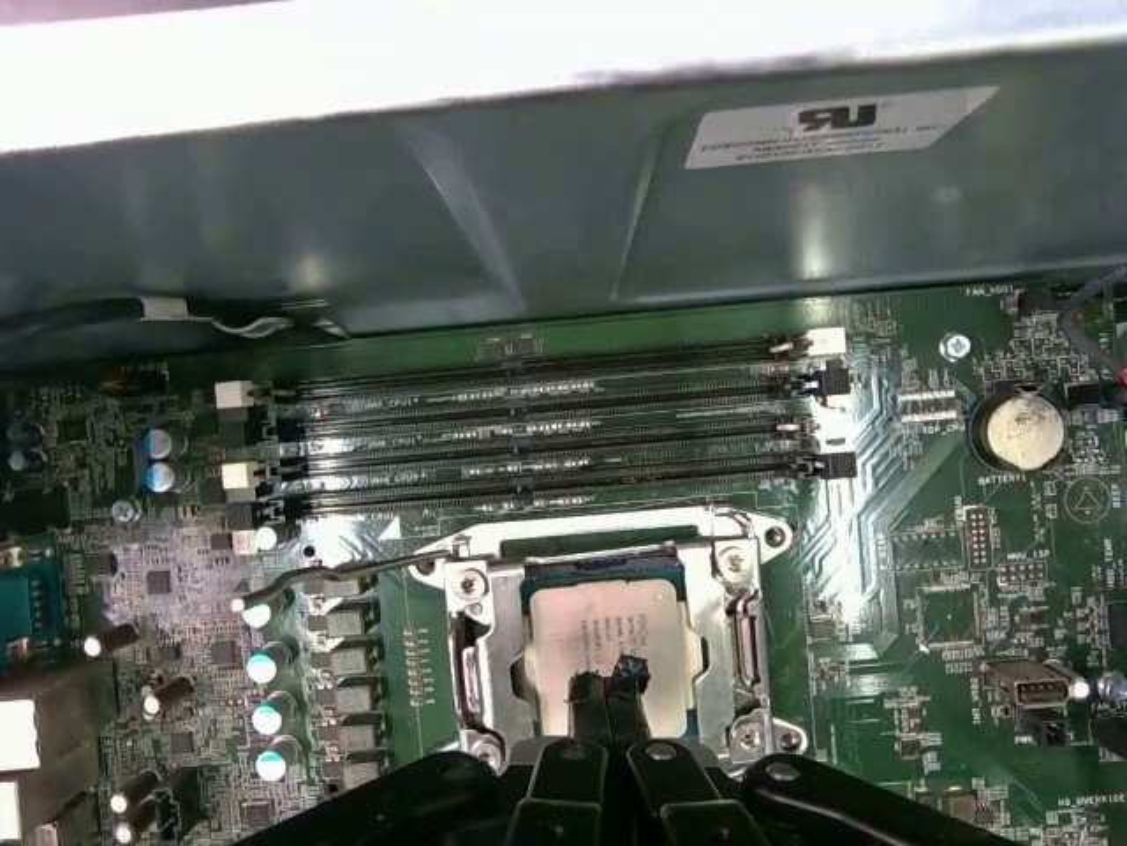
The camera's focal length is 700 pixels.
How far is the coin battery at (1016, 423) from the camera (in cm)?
18.6
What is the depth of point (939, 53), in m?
0.06
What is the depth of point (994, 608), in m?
0.19
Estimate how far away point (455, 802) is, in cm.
9.9
